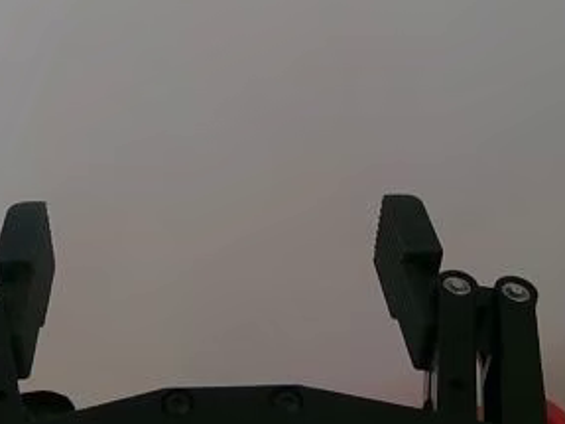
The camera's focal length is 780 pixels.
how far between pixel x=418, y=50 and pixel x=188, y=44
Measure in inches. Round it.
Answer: My estimate is 5 inches.
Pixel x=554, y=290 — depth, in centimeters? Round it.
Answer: The depth is 49 centimeters.
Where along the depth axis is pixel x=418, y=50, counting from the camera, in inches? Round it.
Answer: Close to 16 inches.
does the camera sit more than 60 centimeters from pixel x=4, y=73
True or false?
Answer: False
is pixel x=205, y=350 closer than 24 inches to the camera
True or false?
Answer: True
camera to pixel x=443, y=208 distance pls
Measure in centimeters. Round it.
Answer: About 44 centimeters from the camera.
